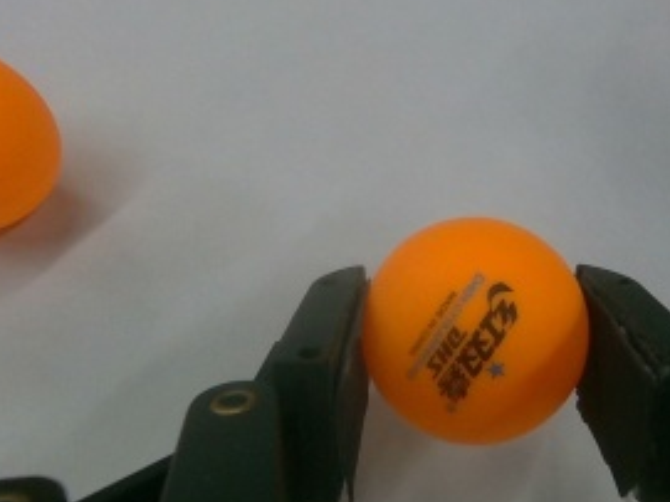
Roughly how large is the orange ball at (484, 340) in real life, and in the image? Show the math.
Physical size ≈ 3.3 cm
Edge pixels: (394, 250), (554, 409)
Apparent size = √((554 - 394)² + (409 - 250)²) = 226 px
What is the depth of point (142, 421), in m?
0.111
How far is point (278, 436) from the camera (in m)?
0.061
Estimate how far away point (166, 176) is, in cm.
14.3
